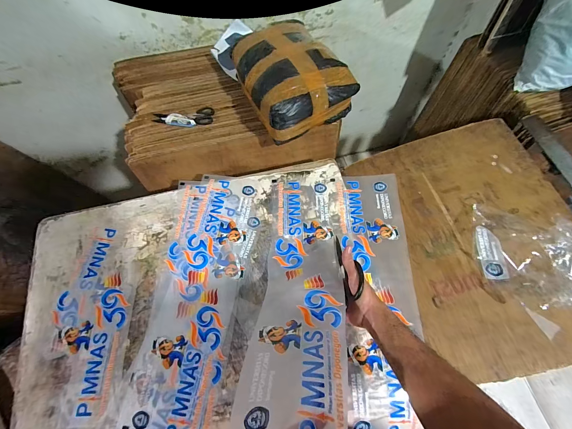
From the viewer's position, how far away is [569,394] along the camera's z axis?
1.147m

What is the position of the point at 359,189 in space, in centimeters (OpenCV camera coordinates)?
(20.0, -6.6, 70.4)

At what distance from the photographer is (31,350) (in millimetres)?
569

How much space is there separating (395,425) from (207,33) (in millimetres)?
1170

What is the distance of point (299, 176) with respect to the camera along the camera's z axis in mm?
727

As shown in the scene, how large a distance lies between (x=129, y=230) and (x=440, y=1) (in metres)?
1.318

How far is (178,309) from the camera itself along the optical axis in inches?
23.37

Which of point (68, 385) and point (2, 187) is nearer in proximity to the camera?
point (68, 385)

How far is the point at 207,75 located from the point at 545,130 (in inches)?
37.12

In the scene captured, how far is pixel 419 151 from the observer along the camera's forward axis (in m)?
0.715

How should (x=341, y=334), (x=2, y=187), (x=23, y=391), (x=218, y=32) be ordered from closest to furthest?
(x=341, y=334) → (x=23, y=391) → (x=218, y=32) → (x=2, y=187)

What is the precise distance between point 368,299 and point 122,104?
3.583 feet

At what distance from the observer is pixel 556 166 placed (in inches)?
24.63

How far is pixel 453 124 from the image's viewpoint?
1.054m

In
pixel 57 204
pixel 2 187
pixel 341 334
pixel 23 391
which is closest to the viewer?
pixel 341 334

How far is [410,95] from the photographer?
133.4 cm

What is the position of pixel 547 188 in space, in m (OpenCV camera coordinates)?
(0.618, -0.062, 0.617)

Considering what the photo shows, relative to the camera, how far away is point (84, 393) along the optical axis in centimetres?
53.8

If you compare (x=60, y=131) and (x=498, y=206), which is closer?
(x=498, y=206)

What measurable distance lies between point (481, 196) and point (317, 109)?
0.460 meters

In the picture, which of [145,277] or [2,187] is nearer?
[145,277]

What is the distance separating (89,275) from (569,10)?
4.355 feet

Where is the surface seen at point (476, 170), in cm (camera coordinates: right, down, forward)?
(48.5, -11.2, 66.5)
